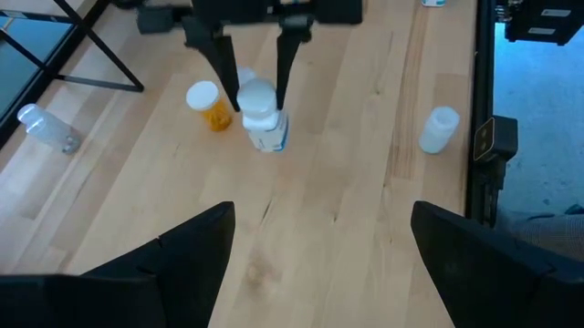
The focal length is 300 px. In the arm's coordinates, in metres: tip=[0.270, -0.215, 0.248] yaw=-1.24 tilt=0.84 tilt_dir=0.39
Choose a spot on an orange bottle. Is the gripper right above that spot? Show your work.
Orange bottle: pixel (205, 101)
Going straight down, the gripper lands at: (321, 288)
Gap right in the picture ≈ -0.143 m
Gap up in the picture ≈ 0.228 m
Picture right, in the arm's axes = (cos(yaw), sin(yaw)) = (cos(-1.24), sin(-1.24)) = (0.325, -0.946)
Picture up, in the arm's axes = (-sin(yaw), cos(yaw)) = (0.946, 0.325)
Move = gap right × picture right + gap up × picture up = -0.143 × (0.325, -0.946) + 0.228 × (0.946, 0.325) = (0.169, 0.209) m
New position = tip + move = (0.270, -0.215) + (0.169, 0.209) = (0.439, -0.006) m
Length of the move = √(0.169² + 0.209²) = 0.269 m
Lined up (within 0.02 m)? 0.269 ≥ 0.02, so no
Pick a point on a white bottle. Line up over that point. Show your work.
White bottle: pixel (265, 118)
Going straight down, the gripper lands at: (321, 288)
Gap right in the picture ≈ -0.049 m
Gap up in the picture ≈ 0.146 m
Picture right, in the arm's axes = (cos(yaw), sin(yaw)) = (cos(-1.24), sin(-1.24)) = (0.325, -0.946)
Picture up, in the arm's axes = (-sin(yaw), cos(yaw)) = (0.946, 0.325)
Move = gap right × picture right + gap up × picture up = -0.049 × (0.325, -0.946) + 0.146 × (0.946, 0.325) = (0.122, 0.094) m
New position = tip + move = (0.270, -0.215) + (0.122, 0.094) = (0.392, -0.121) m
Length of the move = √(0.122² + 0.094²) = 0.154 m
Lined up before the move (within 0.02 m)? 0.154 ≥ 0.02, so no
